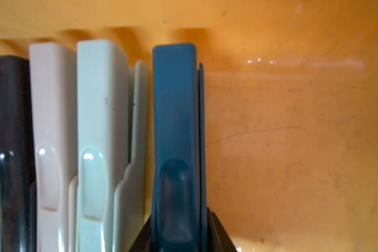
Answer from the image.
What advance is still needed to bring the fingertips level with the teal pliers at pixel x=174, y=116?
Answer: 0.7 centimetres
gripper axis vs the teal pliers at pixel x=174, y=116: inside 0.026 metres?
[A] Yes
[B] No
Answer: [B]
